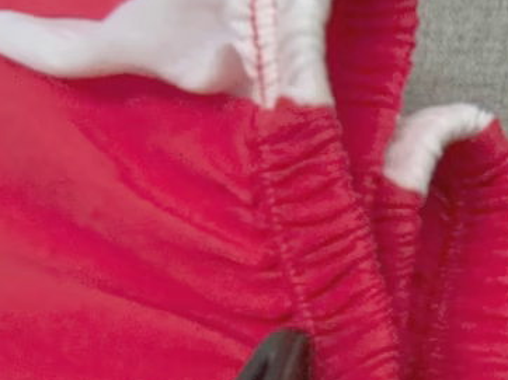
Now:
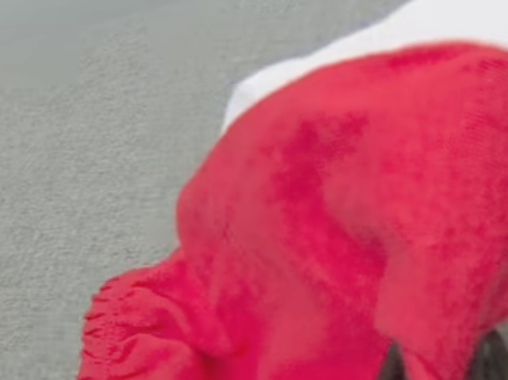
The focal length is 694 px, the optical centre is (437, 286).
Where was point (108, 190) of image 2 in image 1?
out of view
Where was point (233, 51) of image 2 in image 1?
out of view
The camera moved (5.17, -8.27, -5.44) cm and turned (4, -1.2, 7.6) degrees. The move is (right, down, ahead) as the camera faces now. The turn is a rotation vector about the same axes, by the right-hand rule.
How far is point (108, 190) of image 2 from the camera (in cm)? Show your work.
Same point in image 1: out of view, so can't triangulate
Depth ≈ 28.7 cm
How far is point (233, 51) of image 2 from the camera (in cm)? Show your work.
Same point in image 1: out of view, so can't triangulate
Depth ≈ 31.1 cm
